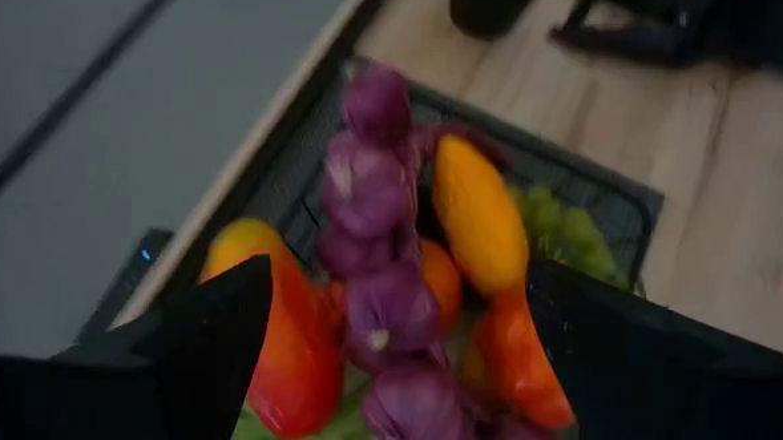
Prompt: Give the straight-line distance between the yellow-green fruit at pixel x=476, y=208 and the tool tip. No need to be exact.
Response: About 169 mm.

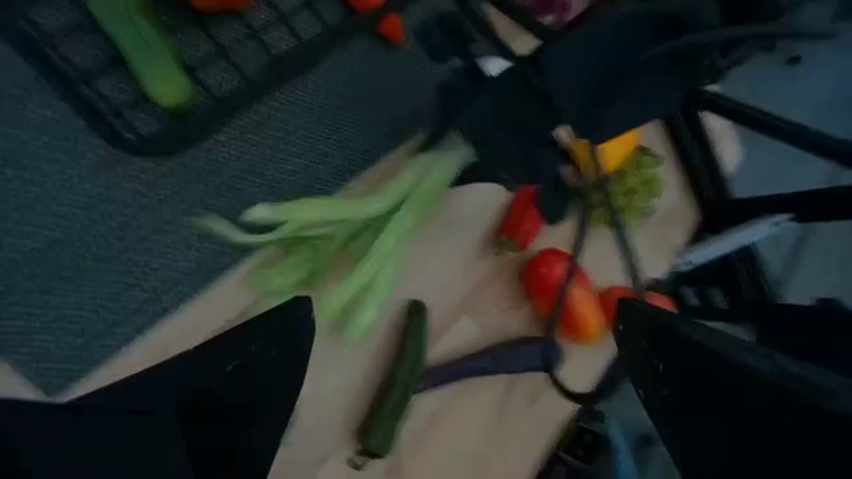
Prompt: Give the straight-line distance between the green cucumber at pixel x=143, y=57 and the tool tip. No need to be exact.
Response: About 272 mm.

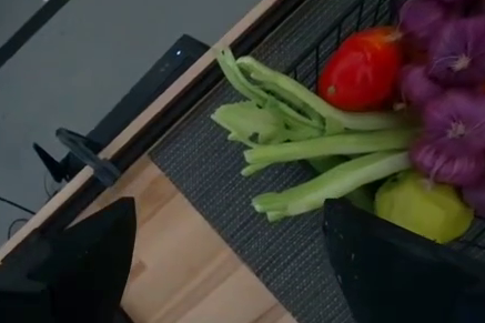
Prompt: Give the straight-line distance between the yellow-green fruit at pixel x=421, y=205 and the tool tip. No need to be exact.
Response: About 261 mm.

